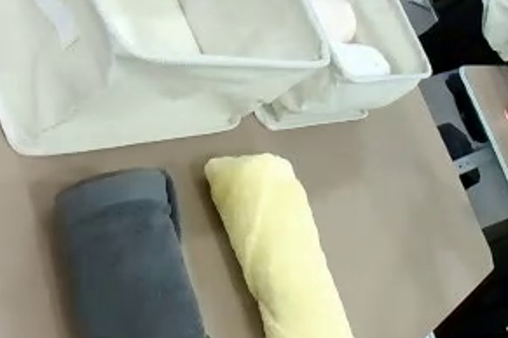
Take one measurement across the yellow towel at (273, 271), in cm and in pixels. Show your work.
Real span ≈ 7.1 cm
Edges: (247, 281), (322, 253)
Apparent span = √((322 − 247)² + (281 − 253)²) = 80 px
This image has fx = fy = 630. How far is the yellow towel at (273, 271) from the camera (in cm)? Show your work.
Distance from the camera = focal length × real span ÷ apparent span = 630 × 7.1 ÷ 80 = 55.9 cm
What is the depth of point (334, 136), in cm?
81.9
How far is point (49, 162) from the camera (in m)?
0.457
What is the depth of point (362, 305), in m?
0.722
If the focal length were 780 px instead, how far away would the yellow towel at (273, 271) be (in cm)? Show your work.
Distance from the camera = focal length × real span ÷ apparent span = 780 × 7.1 ÷ 80 = 69.2 cm
